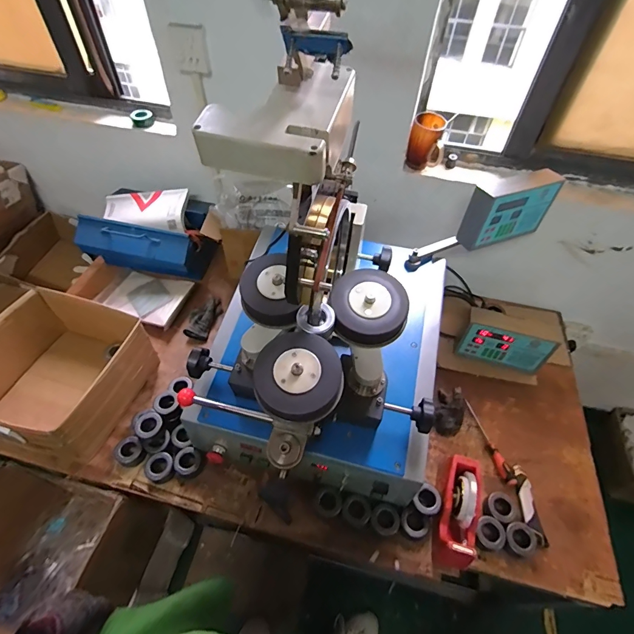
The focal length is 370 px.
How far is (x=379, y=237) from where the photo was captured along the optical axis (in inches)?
43.18

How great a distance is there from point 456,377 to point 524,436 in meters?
0.216

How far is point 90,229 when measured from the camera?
108.1 cm

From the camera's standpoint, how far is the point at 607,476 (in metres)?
1.394

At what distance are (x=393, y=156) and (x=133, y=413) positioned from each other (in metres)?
0.930

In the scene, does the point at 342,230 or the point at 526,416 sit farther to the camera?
the point at 526,416

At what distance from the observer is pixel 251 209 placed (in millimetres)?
1071

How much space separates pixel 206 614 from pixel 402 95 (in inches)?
44.30

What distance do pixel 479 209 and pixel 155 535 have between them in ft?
3.963

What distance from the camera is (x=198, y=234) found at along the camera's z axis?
3.607 feet

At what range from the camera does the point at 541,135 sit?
3.013 ft

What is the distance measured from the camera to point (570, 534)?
0.801m

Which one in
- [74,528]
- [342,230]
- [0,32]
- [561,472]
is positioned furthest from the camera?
[0,32]

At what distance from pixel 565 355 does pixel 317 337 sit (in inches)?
33.31

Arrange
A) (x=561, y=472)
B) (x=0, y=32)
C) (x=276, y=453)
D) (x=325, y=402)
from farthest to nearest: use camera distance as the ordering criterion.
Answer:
1. (x=0, y=32)
2. (x=561, y=472)
3. (x=276, y=453)
4. (x=325, y=402)

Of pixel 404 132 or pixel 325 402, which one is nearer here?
pixel 325 402

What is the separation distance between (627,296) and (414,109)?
82.1cm

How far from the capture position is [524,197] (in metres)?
0.847

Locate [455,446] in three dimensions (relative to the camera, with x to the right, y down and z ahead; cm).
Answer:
(34.1, 31.7, 91.6)

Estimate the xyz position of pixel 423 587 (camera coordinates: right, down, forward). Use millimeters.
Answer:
(352, 893, 1230)

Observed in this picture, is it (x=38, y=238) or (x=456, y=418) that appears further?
(x=38, y=238)

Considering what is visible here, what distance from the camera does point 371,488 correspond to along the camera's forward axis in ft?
2.491

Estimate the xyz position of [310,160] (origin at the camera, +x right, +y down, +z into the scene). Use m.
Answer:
(-0.005, -0.125, 0.299)
